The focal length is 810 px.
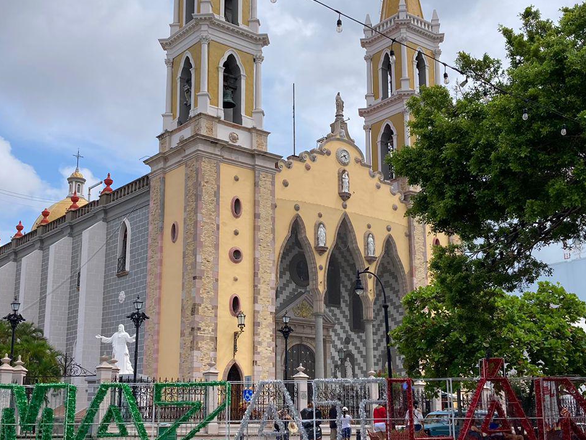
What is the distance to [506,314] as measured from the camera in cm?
2485

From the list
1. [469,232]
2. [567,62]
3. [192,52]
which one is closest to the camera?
[567,62]

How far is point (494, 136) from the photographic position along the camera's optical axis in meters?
14.2

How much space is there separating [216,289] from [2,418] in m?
13.0

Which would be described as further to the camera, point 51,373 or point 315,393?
point 51,373

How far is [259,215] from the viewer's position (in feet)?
99.0

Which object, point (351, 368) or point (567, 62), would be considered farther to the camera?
point (351, 368)

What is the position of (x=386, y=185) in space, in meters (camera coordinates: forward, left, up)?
(36.22, -4.20, 1.56)

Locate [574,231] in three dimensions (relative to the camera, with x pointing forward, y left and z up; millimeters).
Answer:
(15993, -5573, -227)

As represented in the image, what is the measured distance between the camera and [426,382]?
1780cm

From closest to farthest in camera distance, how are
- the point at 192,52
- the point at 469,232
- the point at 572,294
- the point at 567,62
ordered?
the point at 567,62 < the point at 469,232 < the point at 572,294 < the point at 192,52

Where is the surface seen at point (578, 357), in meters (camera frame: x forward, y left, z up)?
(25.28, -8.95, -4.31)

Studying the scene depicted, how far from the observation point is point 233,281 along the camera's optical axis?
94.6 feet

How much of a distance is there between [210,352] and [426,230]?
44.2ft

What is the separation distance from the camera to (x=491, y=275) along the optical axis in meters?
15.5

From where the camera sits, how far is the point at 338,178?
3407cm

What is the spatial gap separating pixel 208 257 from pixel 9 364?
829cm

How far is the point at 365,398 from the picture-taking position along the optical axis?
1858 centimetres

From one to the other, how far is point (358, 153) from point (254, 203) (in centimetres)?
707

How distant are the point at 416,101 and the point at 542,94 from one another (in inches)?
149

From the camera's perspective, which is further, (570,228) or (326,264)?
(326,264)

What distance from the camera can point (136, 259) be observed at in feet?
103

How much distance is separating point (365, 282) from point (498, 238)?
18.7 meters
